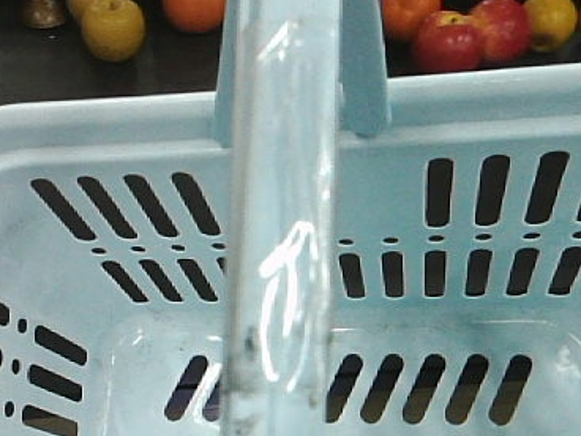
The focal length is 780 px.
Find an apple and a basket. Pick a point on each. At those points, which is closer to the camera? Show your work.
Apple: pixel (446, 43), depth ≈ 97.3 cm
Basket: pixel (551, 390), depth ≈ 31.2 cm
Depths: 31.2 < 97.3
Answer: basket
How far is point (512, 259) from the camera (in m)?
0.303
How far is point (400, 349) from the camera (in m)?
0.333
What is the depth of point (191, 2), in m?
1.036
